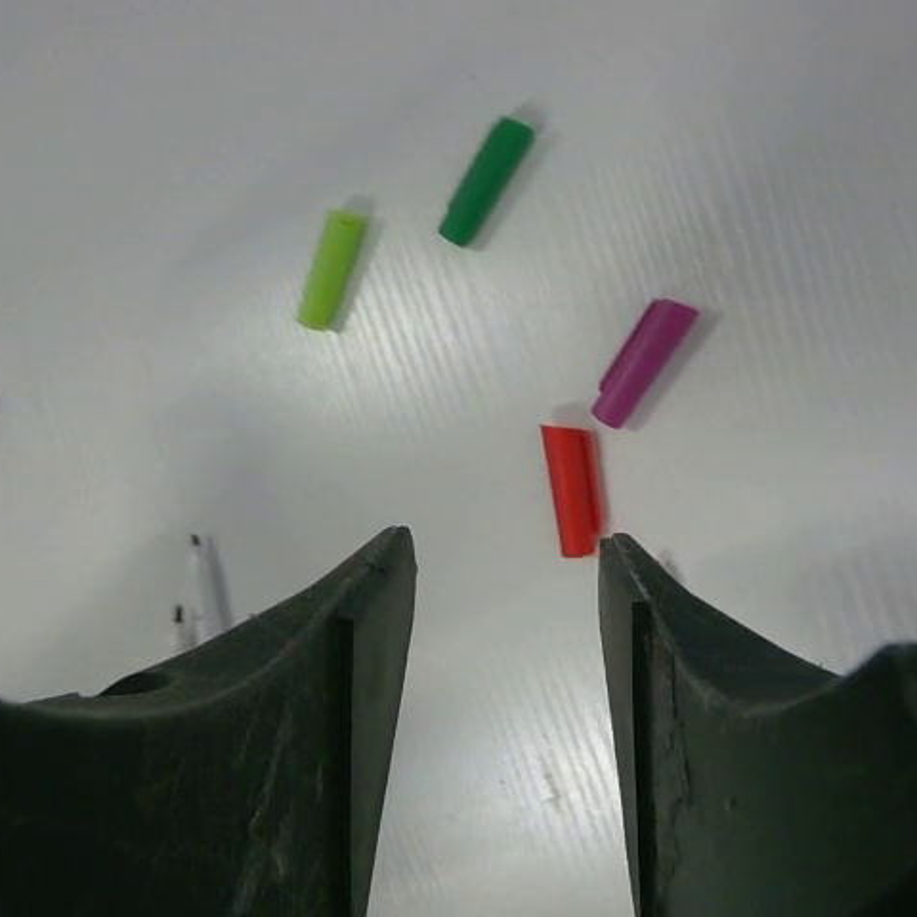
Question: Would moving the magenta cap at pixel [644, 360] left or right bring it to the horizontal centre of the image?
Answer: left

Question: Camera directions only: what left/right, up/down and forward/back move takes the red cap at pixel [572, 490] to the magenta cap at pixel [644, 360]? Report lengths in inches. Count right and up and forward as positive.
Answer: 0.8, 1.5, -0.5

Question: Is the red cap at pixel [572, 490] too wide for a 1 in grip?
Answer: no

